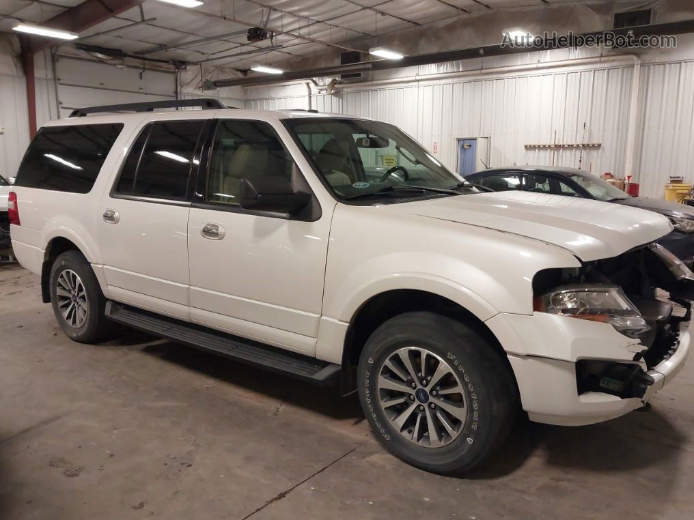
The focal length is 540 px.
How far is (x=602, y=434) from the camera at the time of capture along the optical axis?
10.1 feet

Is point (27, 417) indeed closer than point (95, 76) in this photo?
Yes

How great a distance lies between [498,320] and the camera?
2.30 m

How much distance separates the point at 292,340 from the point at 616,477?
70.7 inches

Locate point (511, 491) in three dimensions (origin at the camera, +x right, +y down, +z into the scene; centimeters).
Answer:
(78, 109, 254)

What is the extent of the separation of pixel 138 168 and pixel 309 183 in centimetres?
159

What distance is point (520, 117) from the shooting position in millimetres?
12547

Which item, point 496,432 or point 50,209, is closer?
point 496,432

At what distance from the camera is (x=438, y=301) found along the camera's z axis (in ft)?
8.95

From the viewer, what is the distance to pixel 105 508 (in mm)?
2440

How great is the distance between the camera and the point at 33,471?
9.01 feet

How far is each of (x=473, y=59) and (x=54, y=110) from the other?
1069 cm

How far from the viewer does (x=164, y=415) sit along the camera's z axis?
3350mm

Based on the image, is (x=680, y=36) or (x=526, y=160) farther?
(x=526, y=160)

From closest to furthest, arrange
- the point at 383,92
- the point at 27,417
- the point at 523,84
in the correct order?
1. the point at 27,417
2. the point at 523,84
3. the point at 383,92

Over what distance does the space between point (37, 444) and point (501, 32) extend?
39.8 ft

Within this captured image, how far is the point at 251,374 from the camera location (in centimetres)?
402

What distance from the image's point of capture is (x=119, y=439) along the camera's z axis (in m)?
3.06

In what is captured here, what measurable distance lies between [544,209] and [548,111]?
10.3 meters

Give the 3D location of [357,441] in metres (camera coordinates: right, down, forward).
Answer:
(0.06, 1.02, 3.03)

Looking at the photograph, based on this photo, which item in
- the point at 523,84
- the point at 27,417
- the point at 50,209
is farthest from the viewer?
the point at 523,84

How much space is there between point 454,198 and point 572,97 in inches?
400

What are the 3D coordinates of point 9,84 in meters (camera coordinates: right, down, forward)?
(-8.13, -4.24, 13.16)
